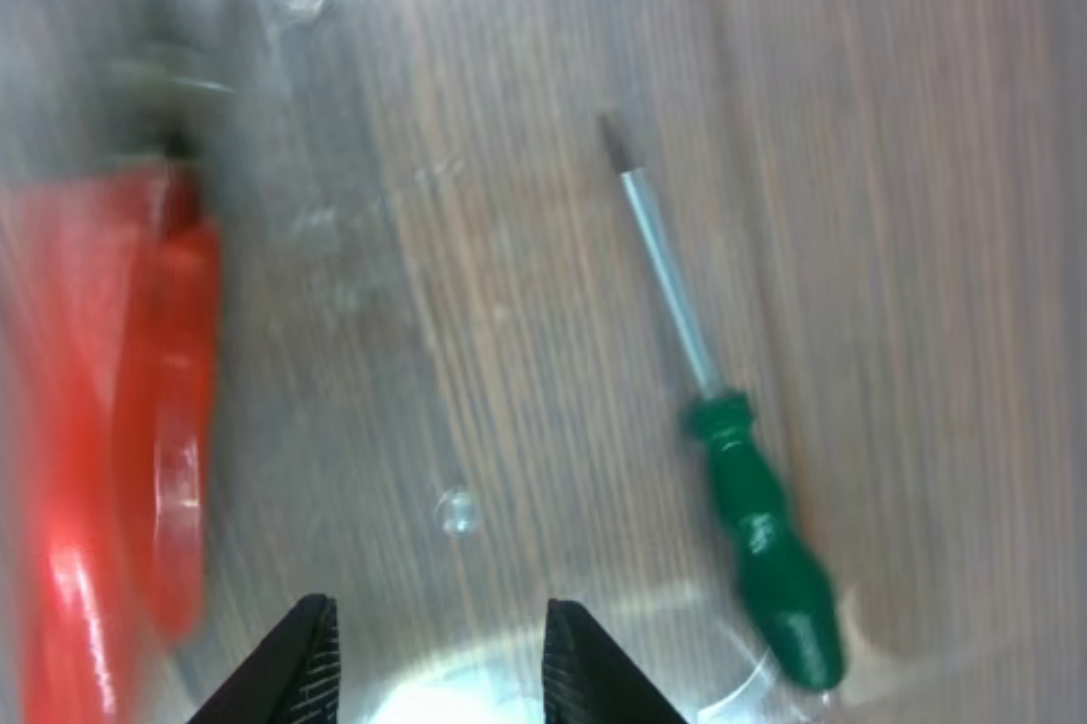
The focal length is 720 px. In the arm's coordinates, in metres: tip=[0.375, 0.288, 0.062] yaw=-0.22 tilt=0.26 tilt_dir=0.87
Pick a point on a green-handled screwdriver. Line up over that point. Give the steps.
Green-handled screwdriver: pixel (786, 590)
Where the gripper would land: (403, 457)
Gap right in the picture ≈ 0.094 m
Gap up in the picture ≈ -0.035 m
Picture right, in the arm's axes = (cos(yaw), sin(yaw)) = (cos(-0.22), sin(-0.22)) = (0.976, -0.218)
Picture up, in the arm's axes = (-sin(yaw), cos(yaw)) = (0.218, 0.976)
Move = gap right * picture right + gap up * picture up = 0.094 * (0.976, -0.218) + (-0.035) * (0.218, 0.976) = (0.084, -0.055) m
Goal = tip + move = (0.375, 0.288) + (0.084, -0.055) = (0.459, 0.233) m
Length of the move = sqrt(0.084^2 + (-0.055)^2) = 0.100 m
Lined up already (within 0.02 m)? 0.100 >= 0.02, so no
